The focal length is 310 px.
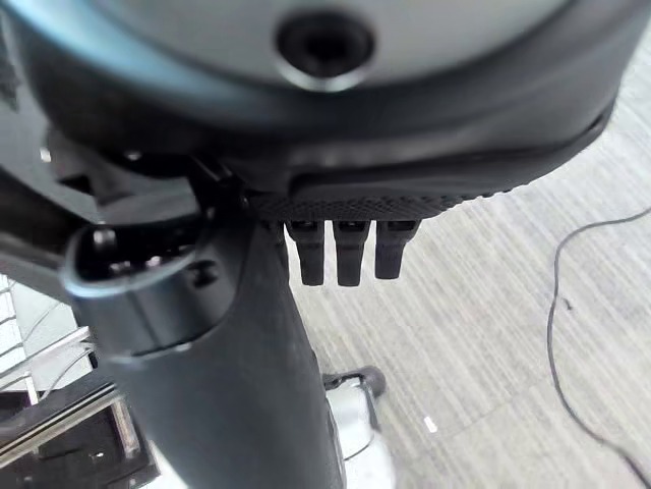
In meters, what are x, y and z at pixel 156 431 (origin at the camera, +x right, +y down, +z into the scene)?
(-0.036, 0.038, 0.067)

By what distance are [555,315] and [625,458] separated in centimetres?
25.9

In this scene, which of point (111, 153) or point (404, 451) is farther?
point (404, 451)

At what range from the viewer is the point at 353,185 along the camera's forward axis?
6.1 cm

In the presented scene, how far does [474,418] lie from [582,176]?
538mm

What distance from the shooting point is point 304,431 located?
8.7 centimetres

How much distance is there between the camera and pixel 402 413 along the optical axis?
22.95 inches

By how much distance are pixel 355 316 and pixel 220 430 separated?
580 millimetres

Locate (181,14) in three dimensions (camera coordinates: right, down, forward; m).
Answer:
(-0.017, -0.029, 0.037)

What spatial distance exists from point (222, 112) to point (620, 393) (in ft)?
2.573

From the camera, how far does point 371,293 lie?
25.25 inches

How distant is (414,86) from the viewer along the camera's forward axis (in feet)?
0.146

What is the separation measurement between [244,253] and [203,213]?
0.035 ft

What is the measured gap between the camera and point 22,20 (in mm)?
40

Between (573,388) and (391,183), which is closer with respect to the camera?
(391,183)

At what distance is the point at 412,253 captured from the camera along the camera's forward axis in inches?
25.50

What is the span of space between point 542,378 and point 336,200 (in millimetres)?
679

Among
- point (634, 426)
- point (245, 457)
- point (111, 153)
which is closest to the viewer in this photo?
point (111, 153)

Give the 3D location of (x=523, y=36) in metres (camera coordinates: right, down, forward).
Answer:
(0.026, -0.029, 0.040)

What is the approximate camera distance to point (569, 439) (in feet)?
1.764

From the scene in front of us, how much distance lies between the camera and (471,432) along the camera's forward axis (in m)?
0.561

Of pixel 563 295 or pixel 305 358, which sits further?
pixel 563 295

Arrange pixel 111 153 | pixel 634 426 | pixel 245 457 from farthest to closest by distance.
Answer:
pixel 634 426 > pixel 245 457 > pixel 111 153
